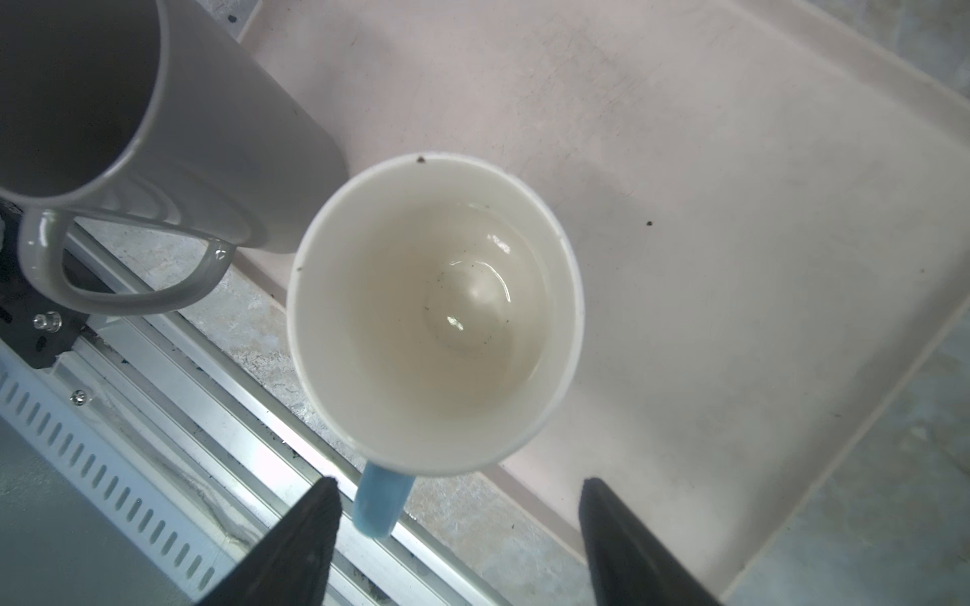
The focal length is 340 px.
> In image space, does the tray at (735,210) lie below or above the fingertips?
Above.
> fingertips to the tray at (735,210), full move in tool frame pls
0.146 m to the right / 0.049 m up / 0.114 m forward.
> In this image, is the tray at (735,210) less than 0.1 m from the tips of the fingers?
No.
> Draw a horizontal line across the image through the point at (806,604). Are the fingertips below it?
No.
